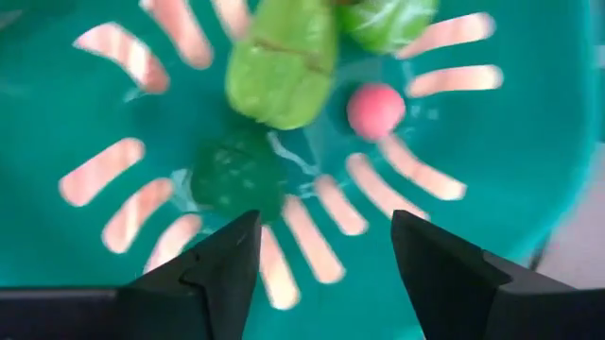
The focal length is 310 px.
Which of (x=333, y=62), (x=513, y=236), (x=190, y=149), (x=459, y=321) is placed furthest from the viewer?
(x=190, y=149)

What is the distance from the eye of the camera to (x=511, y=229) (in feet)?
0.44

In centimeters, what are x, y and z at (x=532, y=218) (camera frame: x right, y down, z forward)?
(10.1, 2.0, 13.3)

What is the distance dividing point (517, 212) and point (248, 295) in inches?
4.97

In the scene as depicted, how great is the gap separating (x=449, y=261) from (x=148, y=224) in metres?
0.16

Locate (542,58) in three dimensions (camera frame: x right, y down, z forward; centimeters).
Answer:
(10.7, -5.1, 13.6)

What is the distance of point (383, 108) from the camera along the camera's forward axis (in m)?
0.17

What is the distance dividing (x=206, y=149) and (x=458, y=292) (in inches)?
5.32

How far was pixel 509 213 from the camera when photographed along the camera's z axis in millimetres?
141

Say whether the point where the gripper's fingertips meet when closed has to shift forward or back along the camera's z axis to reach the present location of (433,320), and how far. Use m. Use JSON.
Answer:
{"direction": "back", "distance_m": 0.029}

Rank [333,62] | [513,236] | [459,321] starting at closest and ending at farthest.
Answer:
[459,321], [513,236], [333,62]

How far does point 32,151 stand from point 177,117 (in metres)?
0.07

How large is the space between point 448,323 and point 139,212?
0.17m

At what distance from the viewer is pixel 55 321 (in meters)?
0.04

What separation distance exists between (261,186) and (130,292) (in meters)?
0.12

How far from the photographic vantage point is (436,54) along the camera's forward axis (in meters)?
0.18

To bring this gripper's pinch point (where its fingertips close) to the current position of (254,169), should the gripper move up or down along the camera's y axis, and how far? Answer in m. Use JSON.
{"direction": "up", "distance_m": 0.021}

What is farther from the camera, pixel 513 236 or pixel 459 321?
pixel 513 236

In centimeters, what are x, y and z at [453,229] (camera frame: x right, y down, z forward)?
(7.3, 2.8, 15.0)

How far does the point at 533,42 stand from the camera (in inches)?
5.31

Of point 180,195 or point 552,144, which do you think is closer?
point 552,144

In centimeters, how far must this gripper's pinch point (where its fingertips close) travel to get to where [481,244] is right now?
7.5

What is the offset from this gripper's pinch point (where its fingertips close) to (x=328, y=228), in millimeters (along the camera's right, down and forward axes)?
(5, 17, 88)

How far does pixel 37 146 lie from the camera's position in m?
0.15

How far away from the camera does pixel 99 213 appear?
0.17m

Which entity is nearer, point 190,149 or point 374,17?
point 374,17

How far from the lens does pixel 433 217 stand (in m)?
0.16
